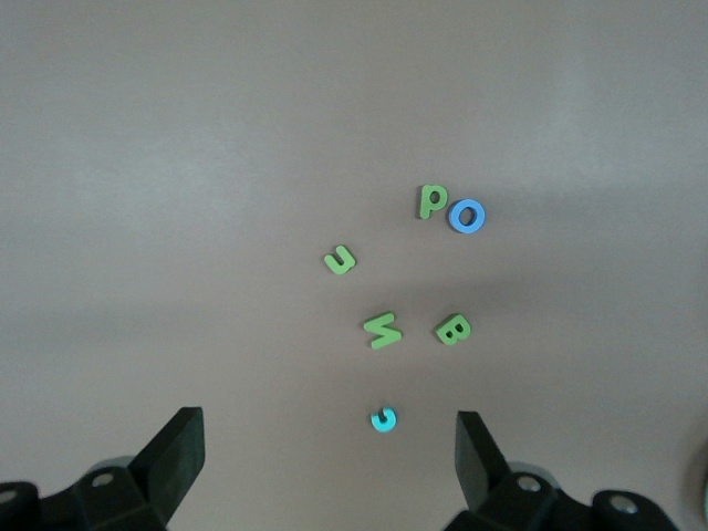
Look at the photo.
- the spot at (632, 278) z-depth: 45.3 cm
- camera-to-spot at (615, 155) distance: 42.9 cm
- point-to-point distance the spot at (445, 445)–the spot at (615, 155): 35.3 cm
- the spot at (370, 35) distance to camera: 39.9 cm
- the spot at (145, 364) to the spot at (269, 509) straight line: 21.1 cm
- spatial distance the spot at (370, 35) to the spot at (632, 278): 36.5 cm
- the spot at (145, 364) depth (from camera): 44.0 cm
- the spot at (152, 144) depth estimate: 40.4 cm
